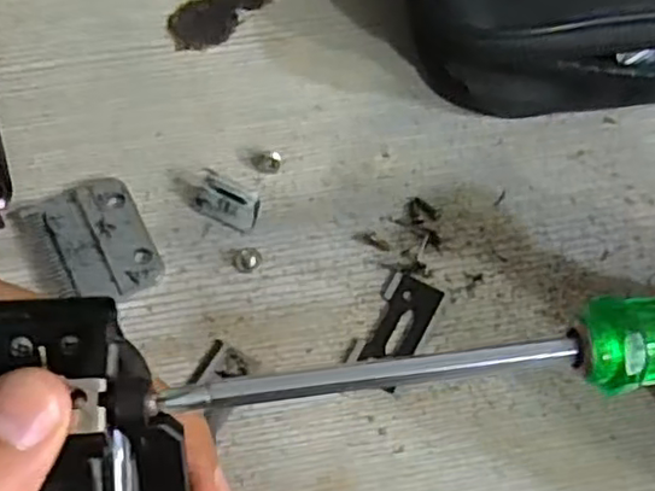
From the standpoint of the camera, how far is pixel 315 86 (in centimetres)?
30.1

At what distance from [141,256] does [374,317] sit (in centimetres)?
8.4

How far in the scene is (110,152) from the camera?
0.954ft

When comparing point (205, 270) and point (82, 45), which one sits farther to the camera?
point (82, 45)

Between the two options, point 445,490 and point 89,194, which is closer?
point 445,490

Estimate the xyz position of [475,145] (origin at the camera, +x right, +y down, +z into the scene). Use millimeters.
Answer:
(56, -38, 291)

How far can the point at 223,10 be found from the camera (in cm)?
31.6

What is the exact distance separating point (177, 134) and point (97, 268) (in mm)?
61

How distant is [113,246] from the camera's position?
27.1 centimetres

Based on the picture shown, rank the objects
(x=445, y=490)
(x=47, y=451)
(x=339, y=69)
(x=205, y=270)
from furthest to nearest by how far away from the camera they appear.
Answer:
1. (x=339, y=69)
2. (x=205, y=270)
3. (x=445, y=490)
4. (x=47, y=451)

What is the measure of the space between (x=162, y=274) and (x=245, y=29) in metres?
0.11

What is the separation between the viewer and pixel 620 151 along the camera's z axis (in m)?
0.29

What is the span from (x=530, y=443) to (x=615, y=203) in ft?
0.31

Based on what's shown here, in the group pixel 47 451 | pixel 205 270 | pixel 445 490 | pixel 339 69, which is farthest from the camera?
pixel 339 69

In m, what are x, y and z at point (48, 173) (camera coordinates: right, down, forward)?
(-0.102, -0.027, 0.286)

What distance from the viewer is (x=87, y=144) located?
0.958ft

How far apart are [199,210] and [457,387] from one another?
111mm

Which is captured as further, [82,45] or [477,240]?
[82,45]

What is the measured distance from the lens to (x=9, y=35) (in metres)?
0.31

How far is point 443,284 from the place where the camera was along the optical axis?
0.884 feet

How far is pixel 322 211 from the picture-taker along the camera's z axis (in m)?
0.28

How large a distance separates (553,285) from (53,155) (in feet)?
0.62

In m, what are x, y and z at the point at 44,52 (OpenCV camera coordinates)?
(-0.111, -0.076, 0.307)
